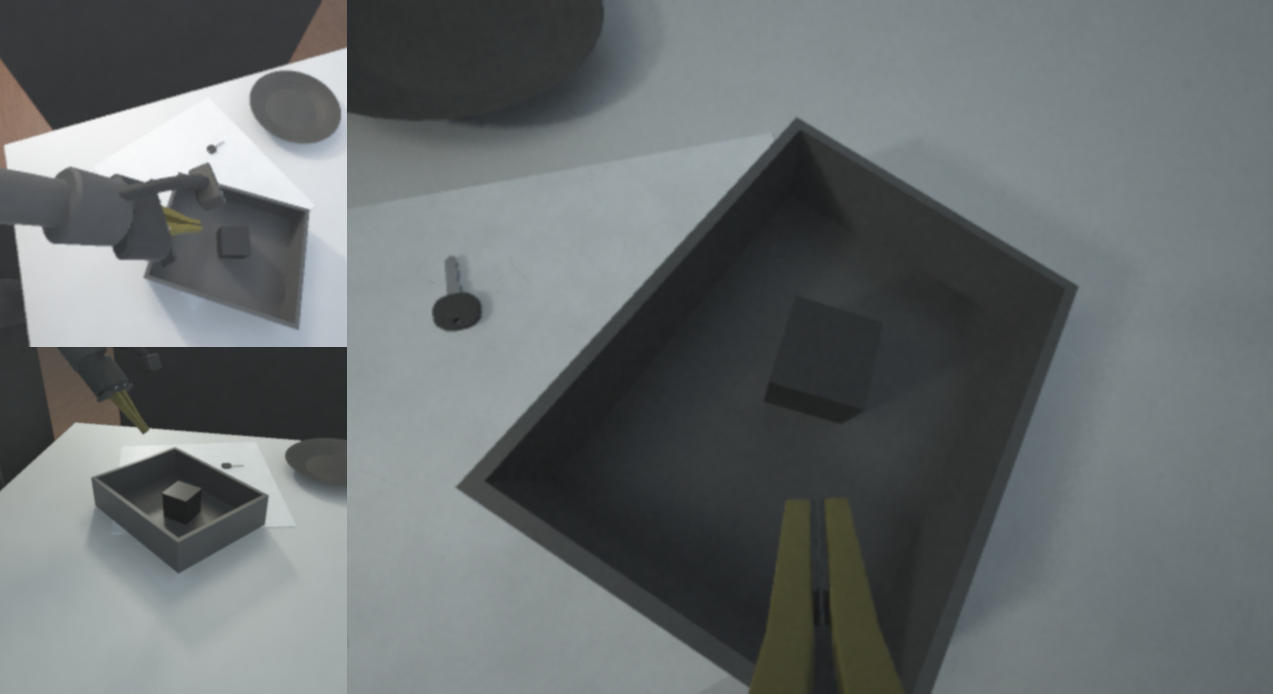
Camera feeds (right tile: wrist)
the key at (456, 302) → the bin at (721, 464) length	17.5 cm
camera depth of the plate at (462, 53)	27.8 cm
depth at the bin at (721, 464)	21.5 cm
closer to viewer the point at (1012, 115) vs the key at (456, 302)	The key at (456, 302)
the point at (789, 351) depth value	19.2 cm
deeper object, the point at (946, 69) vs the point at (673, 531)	The point at (946, 69)
